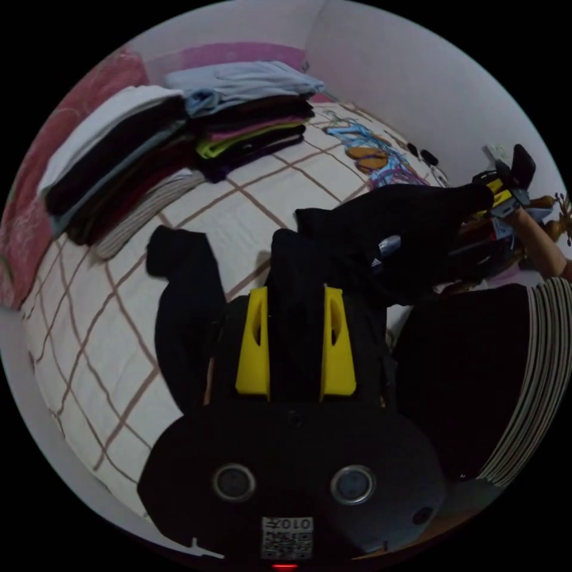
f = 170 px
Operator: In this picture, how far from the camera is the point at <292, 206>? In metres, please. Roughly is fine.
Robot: 0.46 metres or so.
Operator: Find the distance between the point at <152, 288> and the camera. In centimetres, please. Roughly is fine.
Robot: 33 centimetres or so.
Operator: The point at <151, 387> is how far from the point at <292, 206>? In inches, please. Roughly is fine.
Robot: The distance is about 24 inches.
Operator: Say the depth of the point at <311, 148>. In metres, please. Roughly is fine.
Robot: It's roughly 0.58 metres from the lens.
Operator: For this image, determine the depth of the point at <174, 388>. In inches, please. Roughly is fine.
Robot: Approximately 10 inches.
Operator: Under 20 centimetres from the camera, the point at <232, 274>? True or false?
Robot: false
